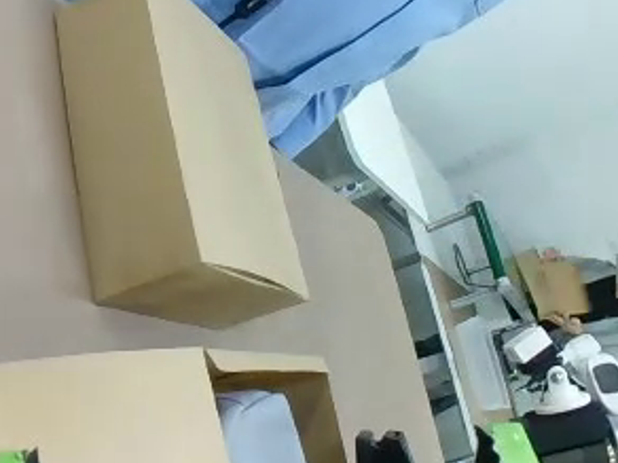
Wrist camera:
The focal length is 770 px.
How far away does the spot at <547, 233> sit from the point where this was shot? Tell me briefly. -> I'd estimate 3.49 m.
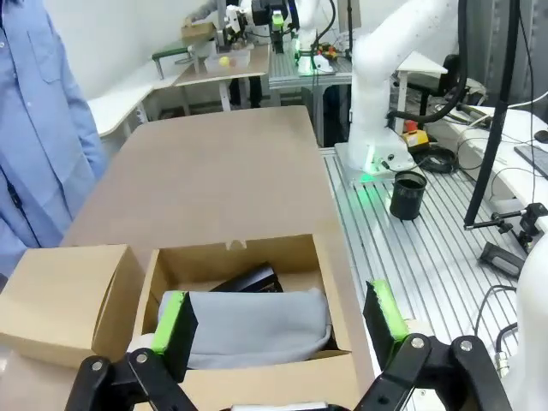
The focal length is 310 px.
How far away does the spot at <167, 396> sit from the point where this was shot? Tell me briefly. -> I'd estimate 0.07 m.
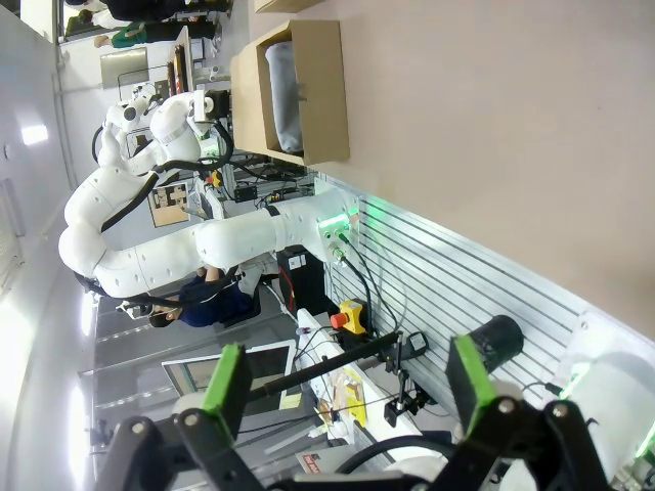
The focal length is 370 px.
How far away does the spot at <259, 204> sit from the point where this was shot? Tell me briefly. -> I'd estimate 2.72 m.
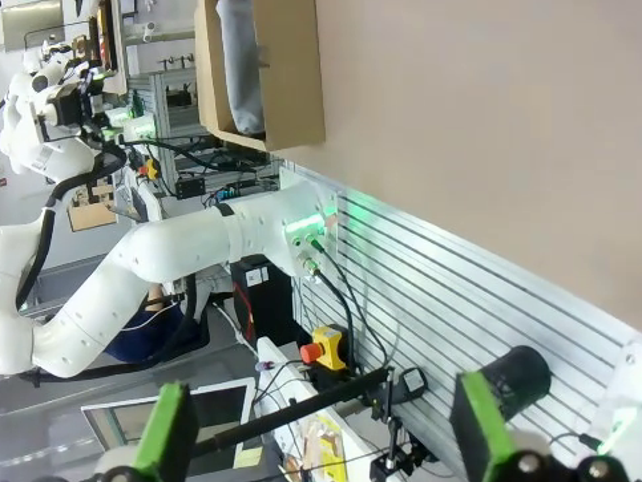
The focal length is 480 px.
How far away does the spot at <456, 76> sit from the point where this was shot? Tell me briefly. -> I'd estimate 0.40 m.
